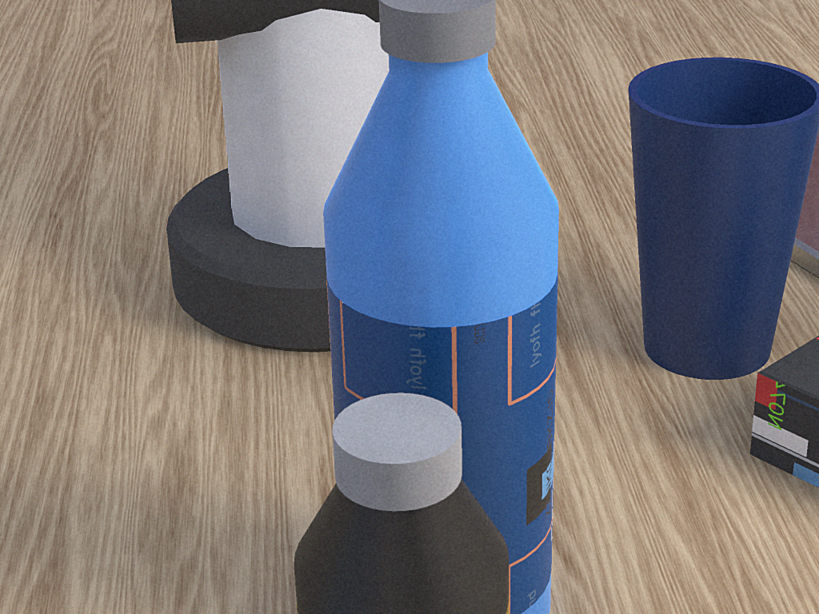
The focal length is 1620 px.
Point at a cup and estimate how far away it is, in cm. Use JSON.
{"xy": [717, 206], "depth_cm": 58.1}
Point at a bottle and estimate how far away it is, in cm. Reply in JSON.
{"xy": [453, 269], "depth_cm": 41.8}
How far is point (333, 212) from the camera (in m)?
0.435
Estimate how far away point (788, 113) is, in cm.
61.3
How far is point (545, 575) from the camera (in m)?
0.489
